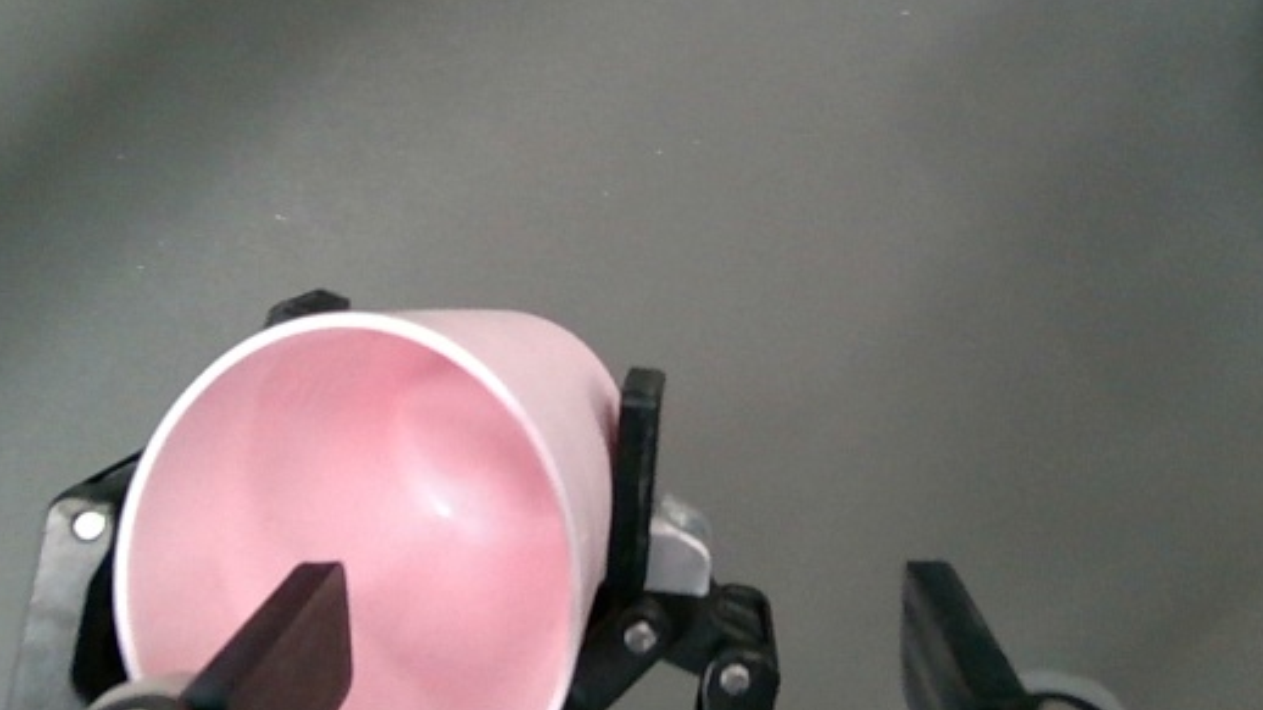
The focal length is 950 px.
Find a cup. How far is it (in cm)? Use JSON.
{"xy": [427, 452], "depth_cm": 24.6}
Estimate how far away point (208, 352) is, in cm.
62.0
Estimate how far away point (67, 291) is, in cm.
61.5
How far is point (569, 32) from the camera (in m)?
0.56
